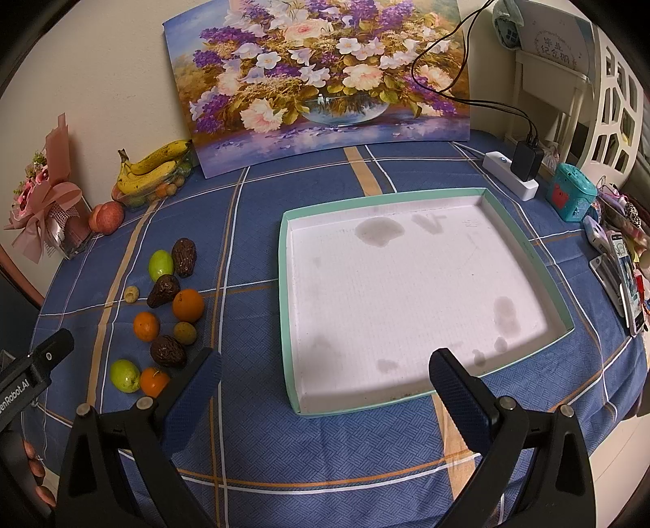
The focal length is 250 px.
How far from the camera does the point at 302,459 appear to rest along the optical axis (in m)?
0.168

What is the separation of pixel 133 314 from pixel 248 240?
0.204 m

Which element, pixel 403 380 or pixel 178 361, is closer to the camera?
pixel 403 380

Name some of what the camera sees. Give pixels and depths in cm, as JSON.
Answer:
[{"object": "tray", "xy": [524, 244], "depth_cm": 23.6}]

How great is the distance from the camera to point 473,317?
219 mm

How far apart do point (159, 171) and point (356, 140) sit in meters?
0.416

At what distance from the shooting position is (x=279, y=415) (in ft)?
0.635

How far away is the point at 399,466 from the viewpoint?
15.4 cm

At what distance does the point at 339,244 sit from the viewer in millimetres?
296

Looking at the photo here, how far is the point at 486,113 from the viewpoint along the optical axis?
0.448m

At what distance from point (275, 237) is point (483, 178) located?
0.374m

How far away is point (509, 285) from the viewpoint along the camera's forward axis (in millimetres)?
231

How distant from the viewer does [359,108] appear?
1.294 feet

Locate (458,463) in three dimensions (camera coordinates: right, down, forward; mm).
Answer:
(113, 154, 144)

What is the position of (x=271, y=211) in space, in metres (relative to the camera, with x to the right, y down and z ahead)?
(-0.077, -0.099, 0.350)

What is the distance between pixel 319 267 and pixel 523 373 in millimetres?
253

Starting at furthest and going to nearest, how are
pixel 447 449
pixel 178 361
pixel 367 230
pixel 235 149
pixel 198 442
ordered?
pixel 235 149 → pixel 367 230 → pixel 178 361 → pixel 198 442 → pixel 447 449

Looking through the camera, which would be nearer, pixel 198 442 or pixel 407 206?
pixel 198 442
